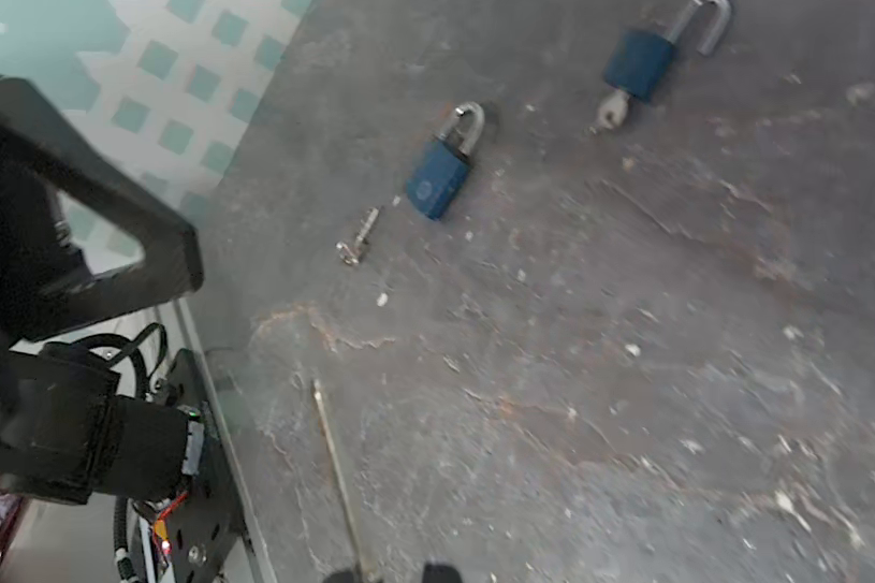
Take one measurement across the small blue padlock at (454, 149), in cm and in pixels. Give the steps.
Actual span ≈ 6.6 cm
Edges: (419, 209), (480, 107)
Apparent span = √((480 − 419)² + (209 − 107)²) = 119 px
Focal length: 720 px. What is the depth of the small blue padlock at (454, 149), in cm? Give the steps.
Distance = focal length × actual span / apparent span = 720 × 6.6 / 119 = 39.9 cm
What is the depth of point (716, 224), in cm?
26.5
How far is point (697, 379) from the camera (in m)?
0.250
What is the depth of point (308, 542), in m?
0.392
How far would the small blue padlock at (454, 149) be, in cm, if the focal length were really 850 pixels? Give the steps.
Distance = focal length × actual span / apparent span = 850 × 6.6 / 119 = 47.1 cm
